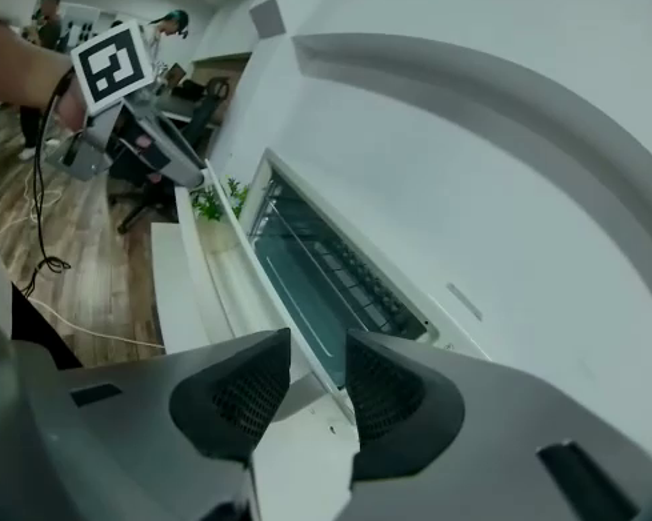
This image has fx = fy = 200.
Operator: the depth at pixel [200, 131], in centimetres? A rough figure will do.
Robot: 99 cm
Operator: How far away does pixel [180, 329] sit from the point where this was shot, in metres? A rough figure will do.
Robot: 0.27 m
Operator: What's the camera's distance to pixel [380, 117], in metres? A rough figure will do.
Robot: 0.60 m
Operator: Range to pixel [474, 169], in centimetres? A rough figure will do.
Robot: 45 cm
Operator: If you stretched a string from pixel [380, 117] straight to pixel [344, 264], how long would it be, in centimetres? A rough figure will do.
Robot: 54 cm
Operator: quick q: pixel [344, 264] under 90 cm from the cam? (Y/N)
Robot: Y
